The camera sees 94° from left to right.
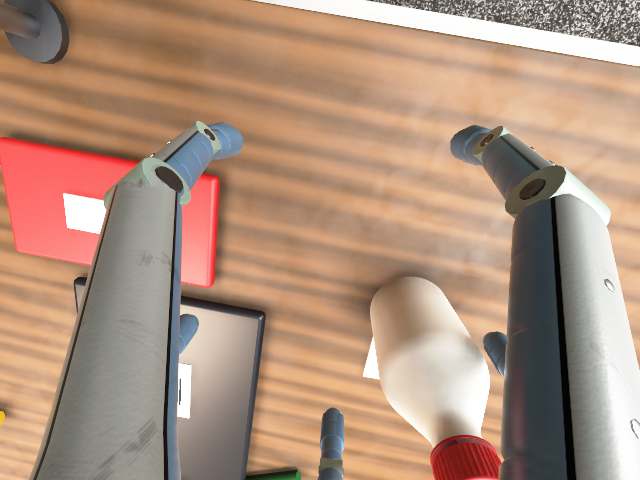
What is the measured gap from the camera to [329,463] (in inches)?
6.43

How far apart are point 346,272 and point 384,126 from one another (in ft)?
0.395

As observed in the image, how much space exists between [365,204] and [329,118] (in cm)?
7.0

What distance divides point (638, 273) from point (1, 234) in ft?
1.796

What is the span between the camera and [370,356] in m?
0.279

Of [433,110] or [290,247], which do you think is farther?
[290,247]

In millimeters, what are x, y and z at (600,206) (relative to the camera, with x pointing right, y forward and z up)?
(58, 62, 7)

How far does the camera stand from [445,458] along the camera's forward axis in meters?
0.130

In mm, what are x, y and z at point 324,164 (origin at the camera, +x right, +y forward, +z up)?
(3, 230, 58)

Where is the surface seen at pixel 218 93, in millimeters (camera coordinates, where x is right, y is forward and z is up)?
(-75, 219, 108)

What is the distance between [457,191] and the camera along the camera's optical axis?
228 mm

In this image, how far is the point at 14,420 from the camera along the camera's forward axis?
351mm

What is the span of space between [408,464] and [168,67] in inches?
17.21

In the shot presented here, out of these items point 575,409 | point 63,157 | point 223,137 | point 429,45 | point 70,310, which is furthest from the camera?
point 70,310

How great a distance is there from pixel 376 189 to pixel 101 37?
22.8 centimetres

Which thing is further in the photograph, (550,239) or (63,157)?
(63,157)

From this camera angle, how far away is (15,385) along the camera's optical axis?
333 millimetres

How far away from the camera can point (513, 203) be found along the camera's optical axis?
6.9 cm

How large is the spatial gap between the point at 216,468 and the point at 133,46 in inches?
16.29

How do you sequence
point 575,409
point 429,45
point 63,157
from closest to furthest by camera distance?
point 575,409 < point 429,45 < point 63,157

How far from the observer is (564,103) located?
8.04 inches

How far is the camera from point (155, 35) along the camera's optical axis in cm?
21.1

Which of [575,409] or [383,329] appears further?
[383,329]
